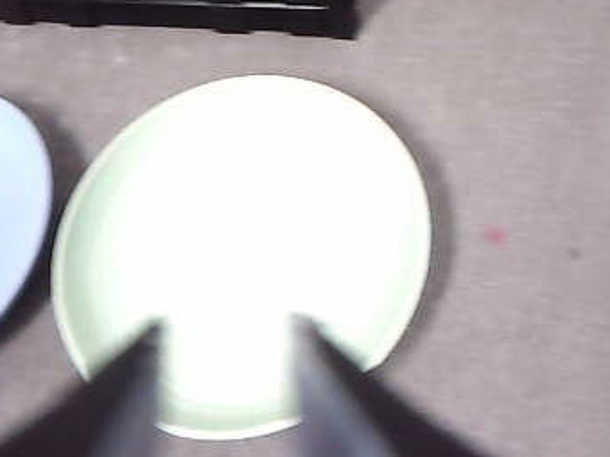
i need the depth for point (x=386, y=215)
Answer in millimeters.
429 millimeters.
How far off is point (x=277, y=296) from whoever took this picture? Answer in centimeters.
42.6 centimeters.
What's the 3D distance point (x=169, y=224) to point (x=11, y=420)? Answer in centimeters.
13.5 centimeters.
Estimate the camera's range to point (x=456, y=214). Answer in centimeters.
42.2 centimeters.
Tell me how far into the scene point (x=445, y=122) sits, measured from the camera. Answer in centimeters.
44.5 centimeters.
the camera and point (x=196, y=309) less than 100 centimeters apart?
Yes.
